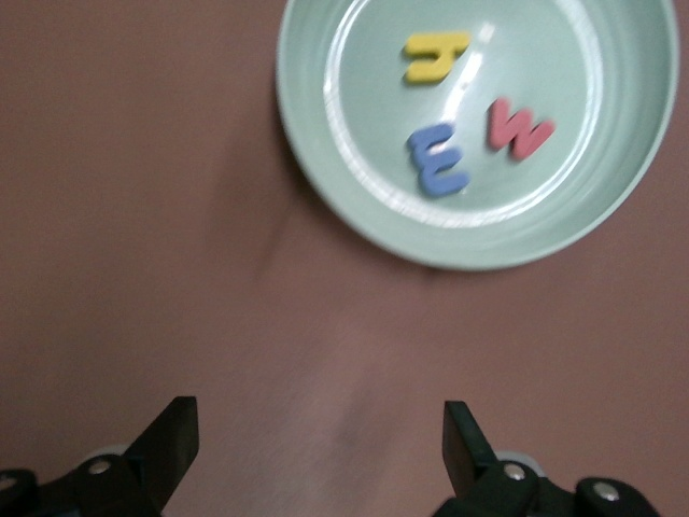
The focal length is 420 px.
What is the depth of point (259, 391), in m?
0.244
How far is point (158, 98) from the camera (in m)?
0.232
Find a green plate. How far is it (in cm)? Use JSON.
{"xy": [322, 172], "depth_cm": 21.3}
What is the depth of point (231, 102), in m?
0.233
